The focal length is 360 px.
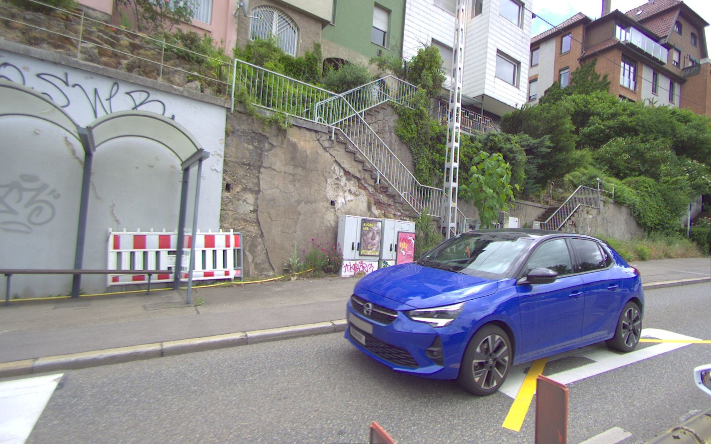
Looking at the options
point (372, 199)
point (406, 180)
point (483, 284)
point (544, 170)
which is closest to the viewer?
point (483, 284)

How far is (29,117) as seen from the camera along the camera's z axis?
19.5 ft

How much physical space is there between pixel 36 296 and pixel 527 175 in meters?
16.1

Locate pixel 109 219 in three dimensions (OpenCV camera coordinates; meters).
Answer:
(-4.44, -0.09, 6.50)

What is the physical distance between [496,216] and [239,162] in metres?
9.59

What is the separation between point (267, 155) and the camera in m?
8.25

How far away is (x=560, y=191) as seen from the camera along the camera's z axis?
64.9ft

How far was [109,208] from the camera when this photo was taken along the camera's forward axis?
6.48 meters

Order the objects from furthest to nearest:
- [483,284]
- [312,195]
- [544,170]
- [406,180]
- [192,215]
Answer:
[544,170]
[406,180]
[312,195]
[192,215]
[483,284]

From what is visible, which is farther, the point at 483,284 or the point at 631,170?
the point at 631,170

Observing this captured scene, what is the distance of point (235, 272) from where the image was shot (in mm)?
7626

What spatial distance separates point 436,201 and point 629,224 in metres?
13.1

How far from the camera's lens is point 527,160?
50.6ft

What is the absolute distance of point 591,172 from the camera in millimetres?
20067

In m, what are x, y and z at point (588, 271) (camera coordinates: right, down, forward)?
(2.63, 0.51, 4.16)

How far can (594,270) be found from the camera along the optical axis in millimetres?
4345

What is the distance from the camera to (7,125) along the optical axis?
19.0 ft

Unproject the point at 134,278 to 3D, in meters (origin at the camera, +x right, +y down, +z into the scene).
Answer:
(-4.09, 0.94, 6.66)

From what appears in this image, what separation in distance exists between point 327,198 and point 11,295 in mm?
6049

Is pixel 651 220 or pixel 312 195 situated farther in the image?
pixel 651 220

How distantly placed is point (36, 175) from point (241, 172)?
11.0 ft

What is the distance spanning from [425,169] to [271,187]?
661cm

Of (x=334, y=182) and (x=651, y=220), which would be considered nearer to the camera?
(x=334, y=182)
